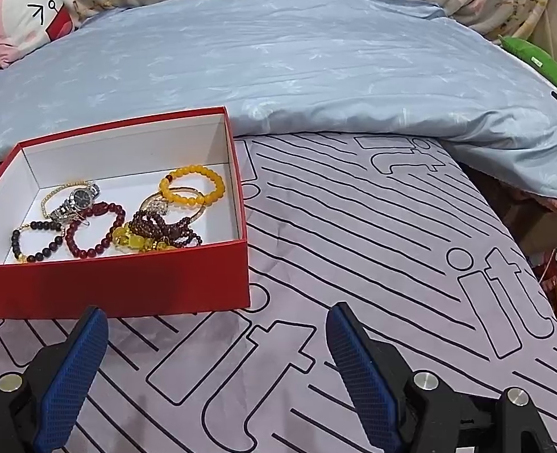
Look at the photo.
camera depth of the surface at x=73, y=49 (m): 0.640
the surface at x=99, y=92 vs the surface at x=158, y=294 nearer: surface at x=158, y=294
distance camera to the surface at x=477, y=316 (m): 0.229
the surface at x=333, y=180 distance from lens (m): 0.341
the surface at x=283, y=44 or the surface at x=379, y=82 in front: surface at x=379, y=82
